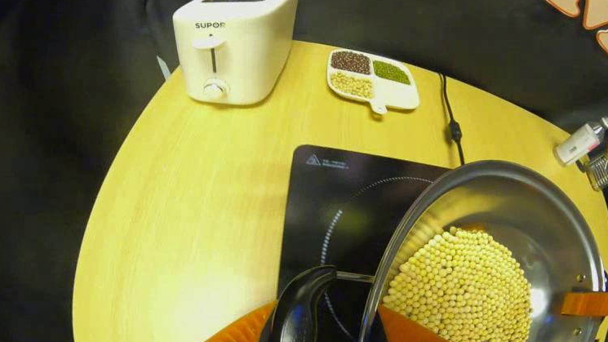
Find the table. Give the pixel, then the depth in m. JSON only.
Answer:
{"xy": [186, 223], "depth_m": 0.243}

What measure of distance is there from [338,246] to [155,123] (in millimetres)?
288

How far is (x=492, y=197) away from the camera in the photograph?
167 millimetres

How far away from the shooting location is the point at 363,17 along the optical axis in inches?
15.39

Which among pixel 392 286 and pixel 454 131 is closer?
pixel 392 286

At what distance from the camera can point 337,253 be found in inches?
7.88

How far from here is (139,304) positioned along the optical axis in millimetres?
188

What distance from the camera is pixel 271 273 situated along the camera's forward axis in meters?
0.226

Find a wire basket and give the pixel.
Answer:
(602, 170)

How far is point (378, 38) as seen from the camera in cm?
42.7

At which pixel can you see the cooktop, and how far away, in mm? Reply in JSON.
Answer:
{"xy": [333, 223], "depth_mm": 214}

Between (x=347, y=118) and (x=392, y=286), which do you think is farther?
(x=347, y=118)

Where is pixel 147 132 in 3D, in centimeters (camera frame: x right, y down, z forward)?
(-20.6, -6.2, 29.6)

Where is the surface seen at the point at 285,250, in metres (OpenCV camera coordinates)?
(-0.016, 0.071, 0.199)

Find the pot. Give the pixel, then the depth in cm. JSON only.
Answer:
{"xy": [537, 223], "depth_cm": 16.2}

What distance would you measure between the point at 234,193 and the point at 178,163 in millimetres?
82

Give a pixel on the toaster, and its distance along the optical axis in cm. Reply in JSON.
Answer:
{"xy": [233, 43], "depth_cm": 24.6}

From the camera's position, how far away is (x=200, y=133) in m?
0.306

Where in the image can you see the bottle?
(582,140)

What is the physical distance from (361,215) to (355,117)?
0.629ft

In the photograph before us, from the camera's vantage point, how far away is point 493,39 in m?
0.340

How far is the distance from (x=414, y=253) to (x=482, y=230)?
2.96 inches

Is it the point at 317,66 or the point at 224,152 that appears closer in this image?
the point at 224,152
